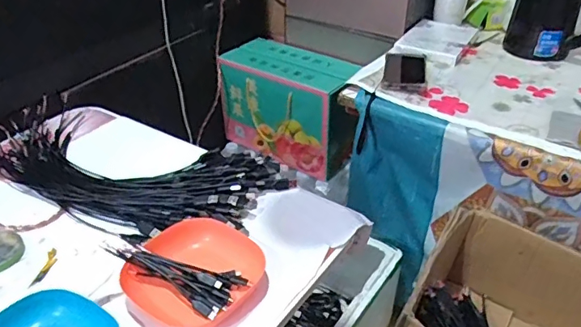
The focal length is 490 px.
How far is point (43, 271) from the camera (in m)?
0.580
